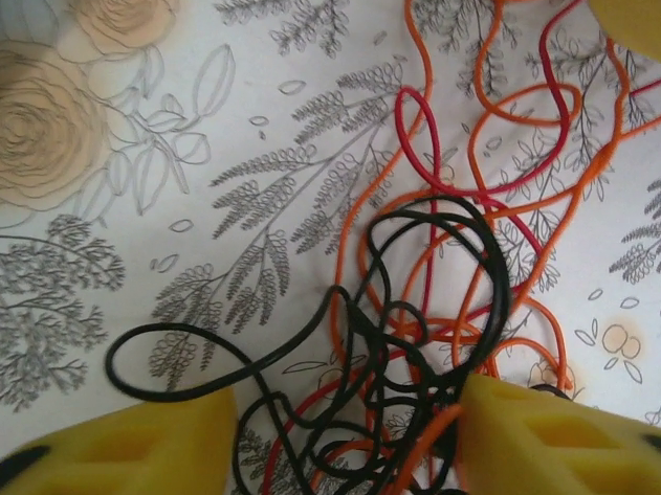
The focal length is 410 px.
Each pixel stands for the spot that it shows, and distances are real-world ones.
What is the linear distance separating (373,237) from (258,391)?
0.05 m

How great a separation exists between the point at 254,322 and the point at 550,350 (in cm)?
8.6

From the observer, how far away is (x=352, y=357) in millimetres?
111

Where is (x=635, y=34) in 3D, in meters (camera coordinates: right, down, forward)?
(0.062, -0.043, 0.082)

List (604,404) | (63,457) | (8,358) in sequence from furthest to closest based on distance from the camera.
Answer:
1. (604,404)
2. (8,358)
3. (63,457)

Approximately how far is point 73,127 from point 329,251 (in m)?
0.07

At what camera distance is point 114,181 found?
0.10m

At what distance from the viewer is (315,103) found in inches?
4.41

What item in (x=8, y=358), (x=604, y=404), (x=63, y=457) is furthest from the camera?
(x=604, y=404)

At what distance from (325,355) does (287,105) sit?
0.225 ft

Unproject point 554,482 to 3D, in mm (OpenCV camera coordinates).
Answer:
(29, 31, 52)

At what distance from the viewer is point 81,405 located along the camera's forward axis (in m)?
0.10

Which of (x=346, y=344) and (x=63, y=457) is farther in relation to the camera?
(x=346, y=344)

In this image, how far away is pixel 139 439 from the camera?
0.241ft

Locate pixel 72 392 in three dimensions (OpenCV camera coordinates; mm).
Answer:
(-64, 36, 101)

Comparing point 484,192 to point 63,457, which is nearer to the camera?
point 63,457

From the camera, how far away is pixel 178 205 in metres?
0.11

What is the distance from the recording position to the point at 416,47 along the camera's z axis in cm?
11.6

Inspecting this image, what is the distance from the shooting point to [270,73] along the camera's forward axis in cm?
11.1

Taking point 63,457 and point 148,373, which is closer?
point 63,457

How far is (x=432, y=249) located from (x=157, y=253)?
0.07m

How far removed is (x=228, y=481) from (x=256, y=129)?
93 millimetres

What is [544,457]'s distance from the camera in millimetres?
58
